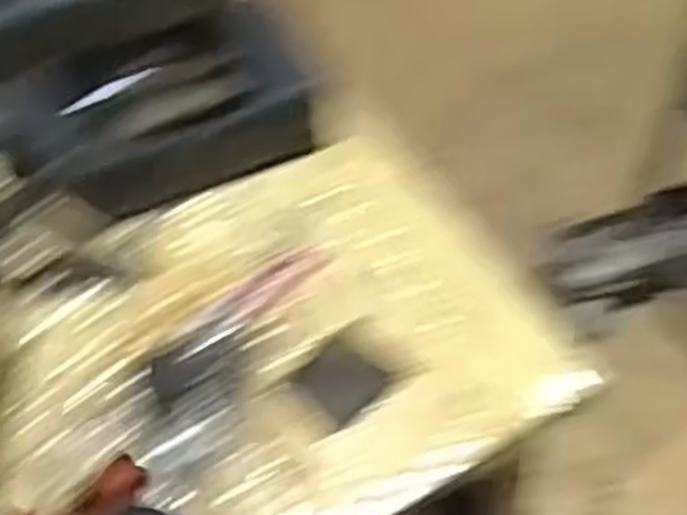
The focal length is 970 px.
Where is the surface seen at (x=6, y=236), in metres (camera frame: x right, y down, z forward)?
(-0.215, -0.013, 0.614)

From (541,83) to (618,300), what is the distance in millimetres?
464

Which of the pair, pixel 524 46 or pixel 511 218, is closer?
pixel 511 218

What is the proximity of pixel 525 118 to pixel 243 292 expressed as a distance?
938 millimetres

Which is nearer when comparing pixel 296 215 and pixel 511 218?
pixel 296 215

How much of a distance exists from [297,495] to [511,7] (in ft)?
3.704

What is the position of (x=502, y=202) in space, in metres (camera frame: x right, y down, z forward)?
(0.223, -0.077, 1.369)

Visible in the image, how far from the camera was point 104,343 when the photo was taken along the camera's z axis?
0.590m

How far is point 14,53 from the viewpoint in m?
0.689

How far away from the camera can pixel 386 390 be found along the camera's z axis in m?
0.563

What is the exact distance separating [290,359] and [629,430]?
2.039 feet

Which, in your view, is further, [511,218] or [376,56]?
[376,56]

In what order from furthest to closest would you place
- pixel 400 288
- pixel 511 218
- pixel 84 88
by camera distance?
pixel 511 218 → pixel 84 88 → pixel 400 288

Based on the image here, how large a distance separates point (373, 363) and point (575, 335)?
23.27 inches

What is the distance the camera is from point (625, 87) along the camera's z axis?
1.407m

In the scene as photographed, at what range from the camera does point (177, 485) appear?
20.65 inches

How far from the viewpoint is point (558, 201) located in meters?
1.359

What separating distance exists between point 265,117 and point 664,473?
0.655 m

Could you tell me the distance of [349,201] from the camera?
636 millimetres

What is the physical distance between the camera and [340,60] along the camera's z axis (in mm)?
1520

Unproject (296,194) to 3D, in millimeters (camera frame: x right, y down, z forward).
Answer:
(-31, -42, 645)

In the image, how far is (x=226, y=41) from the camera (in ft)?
2.191

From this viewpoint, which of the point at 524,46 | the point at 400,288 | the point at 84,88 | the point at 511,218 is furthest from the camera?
the point at 524,46
